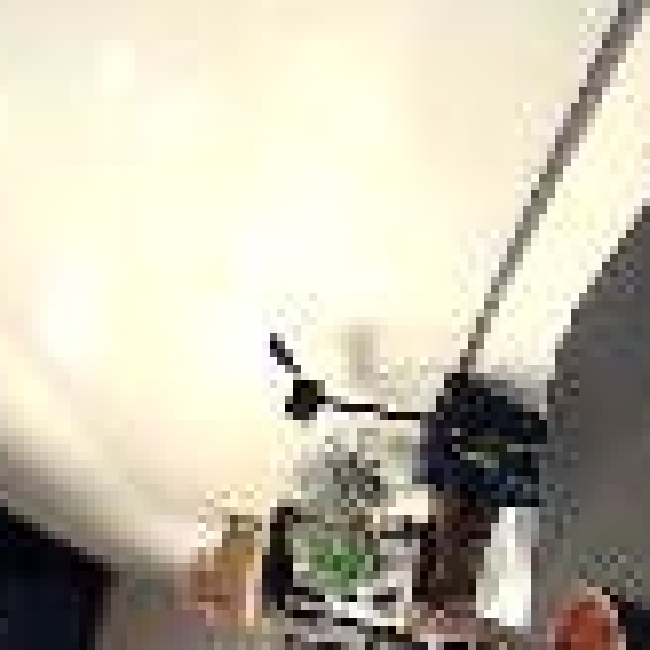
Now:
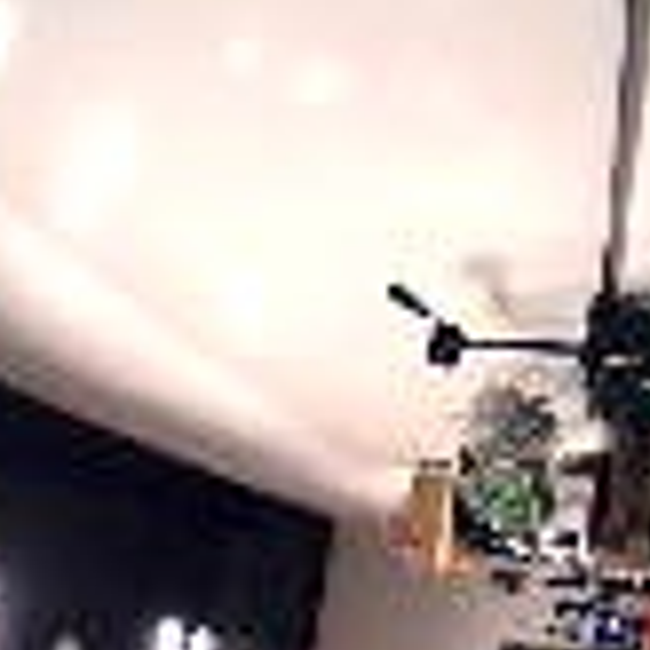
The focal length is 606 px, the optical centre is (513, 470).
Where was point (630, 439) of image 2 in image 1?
[455, 508]
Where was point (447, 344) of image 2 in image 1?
[306, 399]
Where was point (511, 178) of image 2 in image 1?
[406, 260]
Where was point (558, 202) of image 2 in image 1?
[441, 288]
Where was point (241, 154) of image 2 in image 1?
[160, 184]
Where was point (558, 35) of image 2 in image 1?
[490, 154]
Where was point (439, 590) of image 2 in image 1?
out of view
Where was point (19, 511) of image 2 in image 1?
out of view
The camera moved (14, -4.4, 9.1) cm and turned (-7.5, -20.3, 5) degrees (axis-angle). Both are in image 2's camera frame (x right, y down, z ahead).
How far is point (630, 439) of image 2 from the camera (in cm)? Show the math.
Match in image 1: (455, 508)
Lens distortion: small
With the camera's turn undone = (455, 508) rotated by (7.5, 20.3, -5) degrees = (674, 423)
Disparity in x = 674 - 630 = 44 px
Pixels from centre = 674 - 513 = 161 px
Depth = (focal length × move right - pixels from centre × move ahead) / disparity = (606 × 14 - 161 × 9.1) / 44 = (8484 - 1465.1) / 44 = 7018.9 / 44 = 159.5 cm
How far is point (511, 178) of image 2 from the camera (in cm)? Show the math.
Match in image 1: (406, 260)
Lens distortion: too large to triangulate
Depth by eye ≈ 89.8 cm
